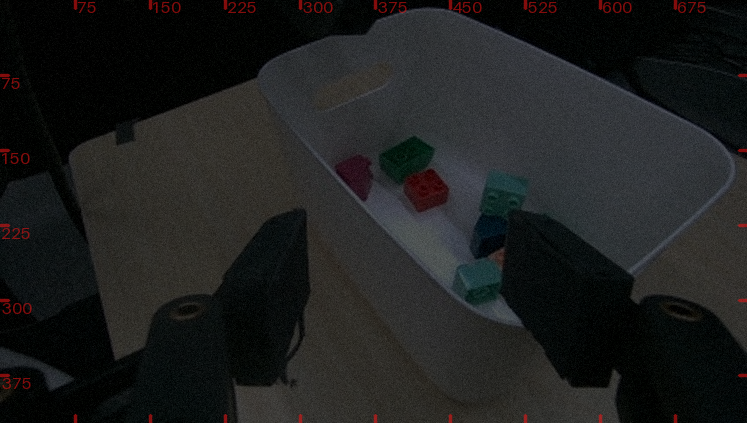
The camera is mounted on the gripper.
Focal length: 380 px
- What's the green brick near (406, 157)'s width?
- Edge to edge, the green brick near (406, 157) spans 0.035 m.
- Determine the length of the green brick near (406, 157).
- The longest side of the green brick near (406, 157) is approximately 0.054 m.
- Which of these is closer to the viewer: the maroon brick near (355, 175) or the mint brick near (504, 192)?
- The nearer to the camera, of the maroon brick near (355, 175) and the mint brick near (504, 192), is the mint brick.
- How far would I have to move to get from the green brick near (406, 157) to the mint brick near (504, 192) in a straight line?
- Measured in 3D, the distance from the green brick near (406, 157) to the mint brick near (504, 192) is 0.115 m.
